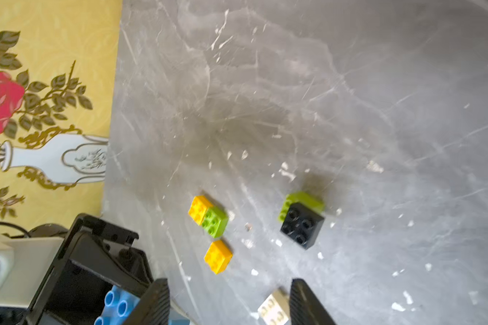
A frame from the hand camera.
I'd like the distance from the camera to the lime green brick at pixel (214, 221). Measure in cm. Roughly is fine.
=> approximately 37 cm
Determine the left-right offset of the yellow brick at pixel (200, 203) from the fingertips. Measure in cm. Roughly is fine.
=> left by 4 cm
How far should the end effector advance along its axis to be level with the yellow brick at pixel (200, 203)? Measure in cm. Roughly is fine.
=> approximately 26 cm
